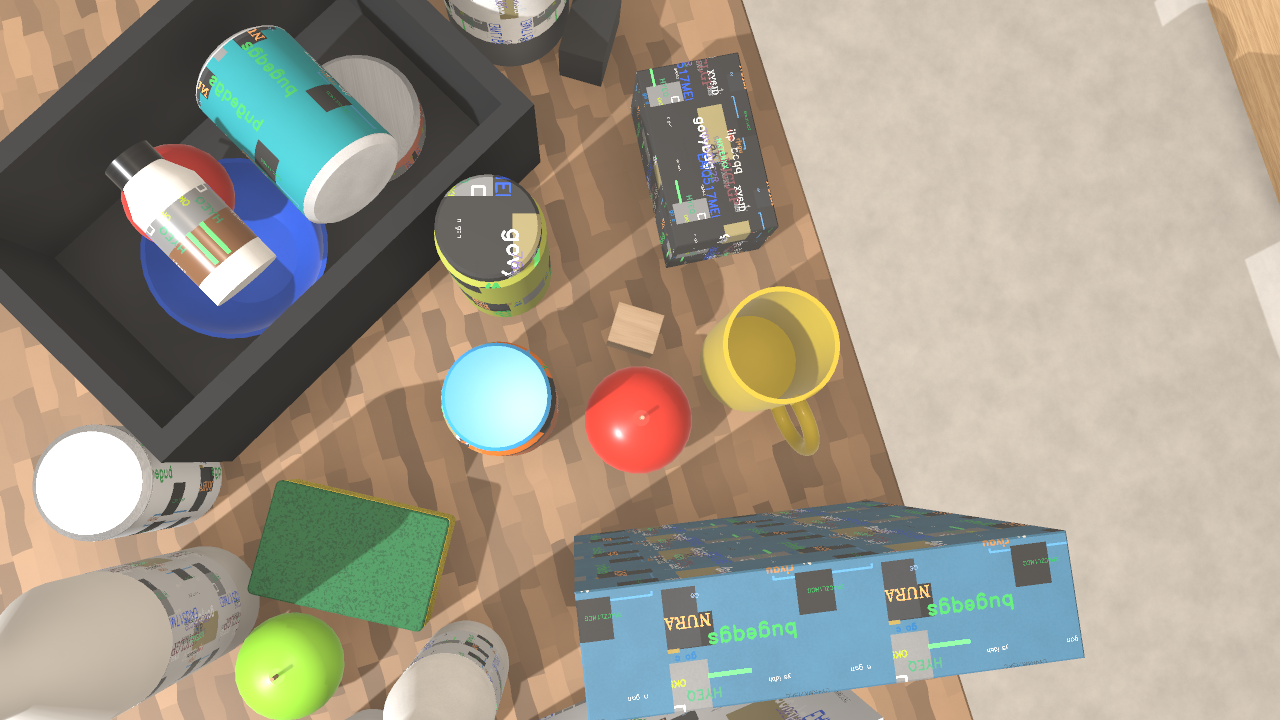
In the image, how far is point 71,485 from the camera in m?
0.56

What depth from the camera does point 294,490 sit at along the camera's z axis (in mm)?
652

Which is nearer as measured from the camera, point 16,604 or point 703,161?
point 16,604

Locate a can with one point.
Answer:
(117, 486)

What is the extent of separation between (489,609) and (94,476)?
0.861ft

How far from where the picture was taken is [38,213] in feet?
2.10

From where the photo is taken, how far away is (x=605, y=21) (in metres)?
0.69

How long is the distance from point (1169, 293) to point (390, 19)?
1.50 m

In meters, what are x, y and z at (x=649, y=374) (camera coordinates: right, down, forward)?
(0.006, 0.010, 0.661)

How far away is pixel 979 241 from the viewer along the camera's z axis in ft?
5.57

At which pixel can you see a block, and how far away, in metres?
(588, 39), 0.688 metres

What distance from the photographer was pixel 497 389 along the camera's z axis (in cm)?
56.8

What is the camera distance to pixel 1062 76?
68.31 inches

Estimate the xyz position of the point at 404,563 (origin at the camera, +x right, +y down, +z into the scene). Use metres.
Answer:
(-0.153, 0.132, 0.652)

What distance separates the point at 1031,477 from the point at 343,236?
1.32 meters

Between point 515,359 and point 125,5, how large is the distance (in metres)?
0.41

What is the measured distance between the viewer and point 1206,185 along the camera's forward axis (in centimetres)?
173.4

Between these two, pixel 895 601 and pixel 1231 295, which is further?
pixel 1231 295

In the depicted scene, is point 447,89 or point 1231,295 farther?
point 1231,295
